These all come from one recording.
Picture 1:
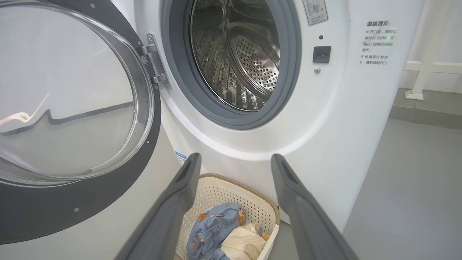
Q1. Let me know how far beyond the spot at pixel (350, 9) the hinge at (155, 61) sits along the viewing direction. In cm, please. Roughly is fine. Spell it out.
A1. twenty-seven centimetres

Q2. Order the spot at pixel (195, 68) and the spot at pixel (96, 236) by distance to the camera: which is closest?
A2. the spot at pixel (195, 68)

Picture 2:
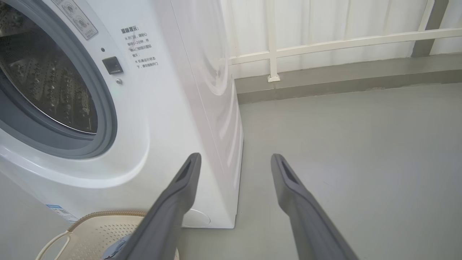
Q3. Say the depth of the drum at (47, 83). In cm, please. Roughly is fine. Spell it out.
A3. fifty-four centimetres

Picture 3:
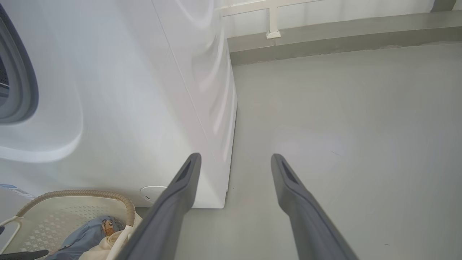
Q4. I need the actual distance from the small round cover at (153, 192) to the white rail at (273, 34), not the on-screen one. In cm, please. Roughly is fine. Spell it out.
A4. ninety-eight centimetres

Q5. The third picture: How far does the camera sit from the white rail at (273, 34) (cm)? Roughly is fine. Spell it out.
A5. ninety-four centimetres

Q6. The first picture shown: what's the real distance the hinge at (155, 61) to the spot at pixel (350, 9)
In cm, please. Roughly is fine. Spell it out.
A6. forty-four centimetres

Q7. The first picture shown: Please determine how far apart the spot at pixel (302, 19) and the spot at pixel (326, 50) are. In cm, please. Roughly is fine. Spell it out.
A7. five centimetres

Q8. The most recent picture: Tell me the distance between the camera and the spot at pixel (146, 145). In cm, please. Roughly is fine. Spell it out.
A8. twenty-five centimetres

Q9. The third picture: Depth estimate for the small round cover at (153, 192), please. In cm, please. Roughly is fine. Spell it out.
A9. thirty-six centimetres

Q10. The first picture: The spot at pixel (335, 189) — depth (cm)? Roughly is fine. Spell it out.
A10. thirty-five centimetres

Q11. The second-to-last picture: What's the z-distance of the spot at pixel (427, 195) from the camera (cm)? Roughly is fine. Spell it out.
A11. forty-seven centimetres

